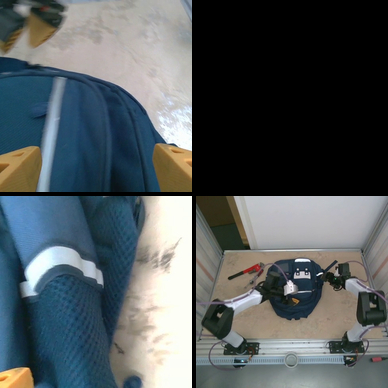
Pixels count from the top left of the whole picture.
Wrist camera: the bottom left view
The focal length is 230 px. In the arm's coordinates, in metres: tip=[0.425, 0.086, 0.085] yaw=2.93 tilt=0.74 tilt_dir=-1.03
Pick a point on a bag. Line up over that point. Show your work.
Bag: at (74, 345)
Going straight down, the gripper lands at: (170, 352)
Gap right in the picture: about -0.029 m
Gap up in the picture: about 0.010 m
Picture right, in the arm's axes = (cos(yaw), sin(yaw)) = (cos(2.93), sin(2.93)) = (-0.978, 0.210)
Picture up, in the arm's axes = (-sin(yaw), cos(yaw)) = (-0.210, -0.978)
Move = gap right * picture right + gap up * picture up = -0.029 * (-0.978, 0.210) + 0.010 * (-0.210, -0.978) = (0.026, -0.016) m
Target = tip + move = (0.425, 0.086) + (0.026, -0.016) = (0.451, 0.070) m
Distance to move = sqrt(0.026^2 + (-0.016)^2) = 0.031 m
Lined up before moving (within 0.02 m)? 0.031 >= 0.02, so no
